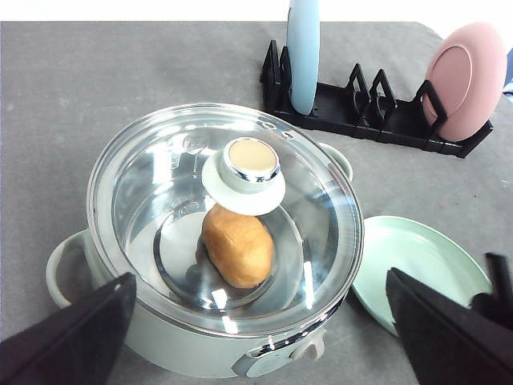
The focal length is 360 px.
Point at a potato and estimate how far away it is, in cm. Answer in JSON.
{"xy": [237, 241], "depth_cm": 34.8}
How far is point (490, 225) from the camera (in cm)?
61.8
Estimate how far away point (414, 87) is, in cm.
83.7
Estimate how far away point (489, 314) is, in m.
0.321
